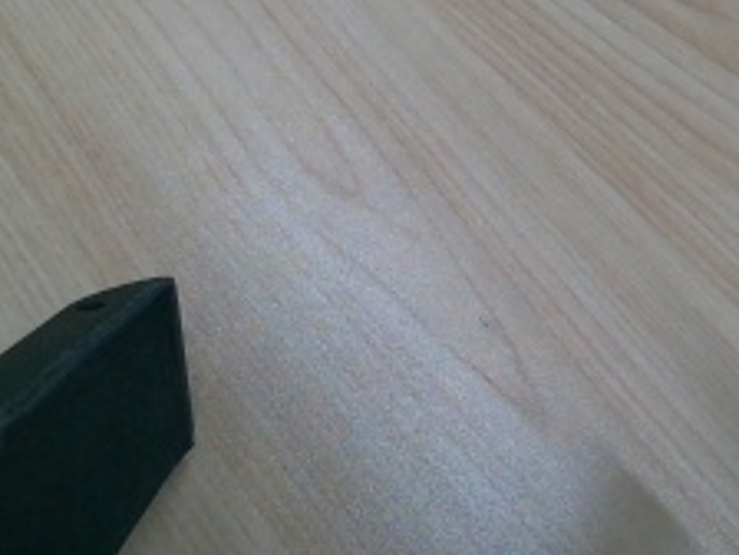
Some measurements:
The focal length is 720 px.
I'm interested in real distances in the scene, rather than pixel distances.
The point at x=407, y=550 and the point at x=717, y=252 sit about 8.7 centimeters from each other.
The point at x=390, y=480 lies at roughly 10.3 centimeters from the camera.
The range from the camera to the point at x=400, y=163 is 13.3 centimeters.
In the comparison between the point at x=648, y=94 and the point at x=407, y=550, the closer to the camera is the point at x=407, y=550.
The distance from the camera to the point at x=717, y=252 exceeds that to the point at x=295, y=269 by 2.1 centimeters.
